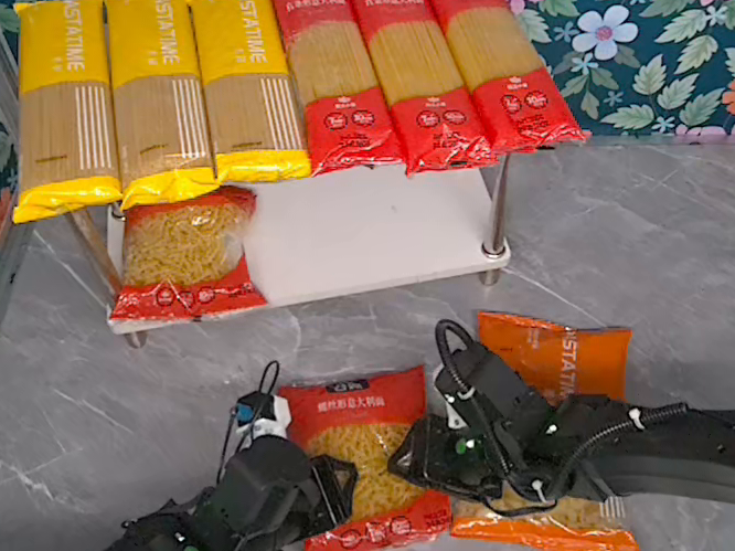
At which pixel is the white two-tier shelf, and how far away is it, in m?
(316, 239), 1.024 m
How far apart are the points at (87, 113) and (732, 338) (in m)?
0.808
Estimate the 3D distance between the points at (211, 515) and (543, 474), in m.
0.277
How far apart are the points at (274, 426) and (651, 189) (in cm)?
66.8
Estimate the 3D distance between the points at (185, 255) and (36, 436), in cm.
27.0
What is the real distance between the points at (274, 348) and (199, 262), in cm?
14.4
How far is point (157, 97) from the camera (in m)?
0.757
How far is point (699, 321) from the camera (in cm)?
103.8
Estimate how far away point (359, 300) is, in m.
1.052
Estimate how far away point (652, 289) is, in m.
1.076
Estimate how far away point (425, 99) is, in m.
0.745
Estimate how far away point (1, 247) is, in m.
1.178
